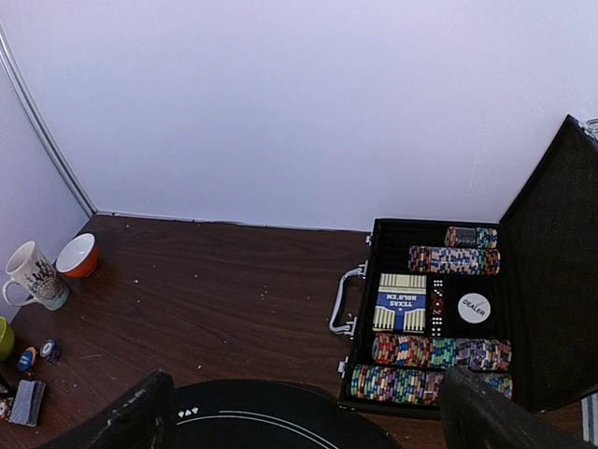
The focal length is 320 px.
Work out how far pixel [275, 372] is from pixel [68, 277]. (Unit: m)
0.573 meters
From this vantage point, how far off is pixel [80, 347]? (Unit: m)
0.452 meters
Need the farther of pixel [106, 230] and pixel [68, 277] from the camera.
Pixel [106, 230]
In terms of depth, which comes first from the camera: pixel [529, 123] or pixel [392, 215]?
Pixel [529, 123]
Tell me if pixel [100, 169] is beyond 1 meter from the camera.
No
